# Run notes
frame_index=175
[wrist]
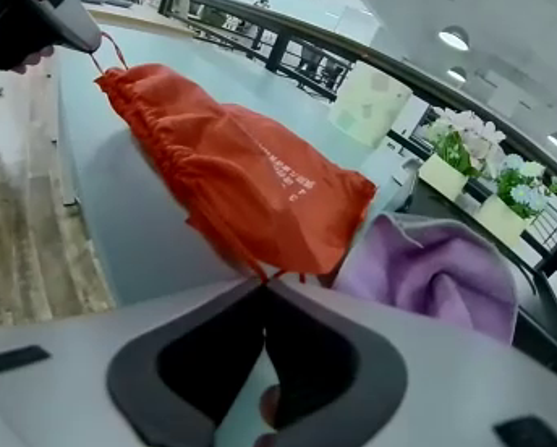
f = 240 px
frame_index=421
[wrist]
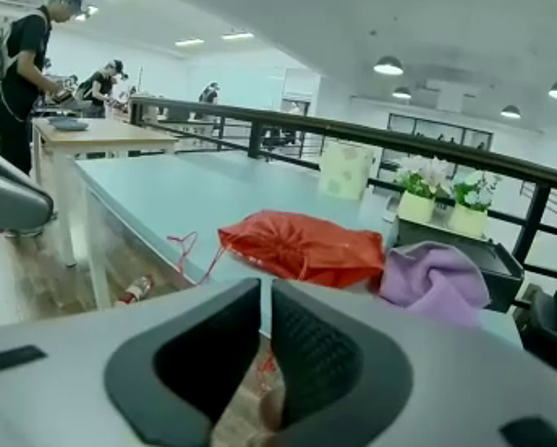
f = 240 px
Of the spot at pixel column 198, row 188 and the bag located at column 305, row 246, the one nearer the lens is the bag located at column 305, row 246.
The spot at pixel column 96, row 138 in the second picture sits 106.4 centimeters from the camera.
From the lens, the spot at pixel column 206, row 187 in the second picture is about 70.3 centimeters away.
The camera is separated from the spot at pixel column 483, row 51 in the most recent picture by 312.8 centimeters.
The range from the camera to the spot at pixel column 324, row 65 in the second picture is 409.7 centimeters.
